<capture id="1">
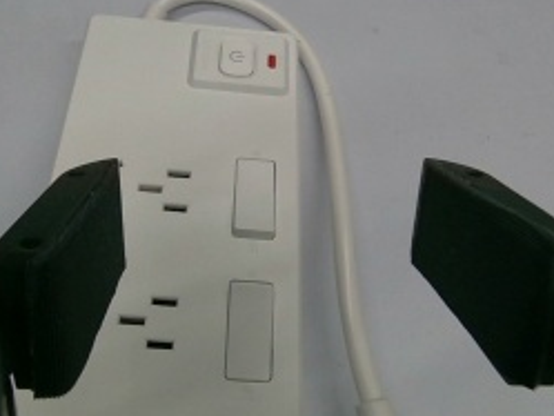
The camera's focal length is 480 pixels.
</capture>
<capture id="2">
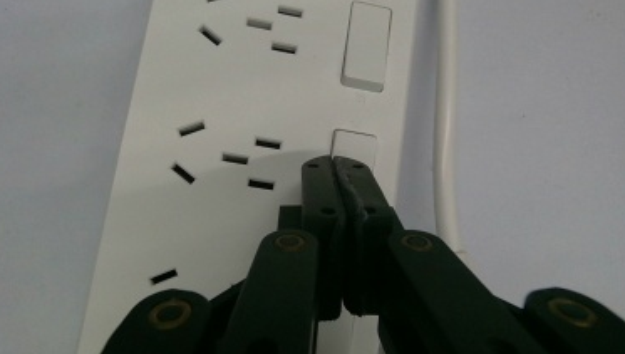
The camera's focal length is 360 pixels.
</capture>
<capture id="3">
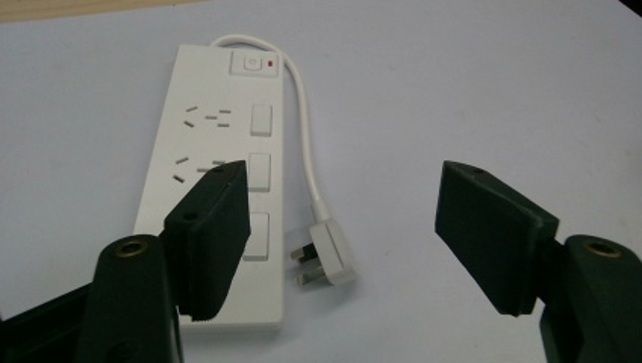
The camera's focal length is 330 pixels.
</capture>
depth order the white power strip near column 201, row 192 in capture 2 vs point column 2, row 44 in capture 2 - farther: Point column 2, row 44 in capture 2.
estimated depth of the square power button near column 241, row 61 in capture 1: 18.5cm.
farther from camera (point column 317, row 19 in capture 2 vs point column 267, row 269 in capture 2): Point column 317, row 19 in capture 2.
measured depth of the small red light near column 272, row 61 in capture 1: 18.7cm.
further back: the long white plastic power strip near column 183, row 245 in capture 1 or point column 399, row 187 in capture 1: Point column 399, row 187 in capture 1.
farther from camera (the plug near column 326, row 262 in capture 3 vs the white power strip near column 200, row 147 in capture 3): The white power strip.
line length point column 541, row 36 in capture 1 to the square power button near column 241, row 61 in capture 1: 16.7cm.
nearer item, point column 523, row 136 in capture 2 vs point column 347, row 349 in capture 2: Point column 347, row 349 in capture 2.
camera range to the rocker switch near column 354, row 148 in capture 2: 11.4cm.
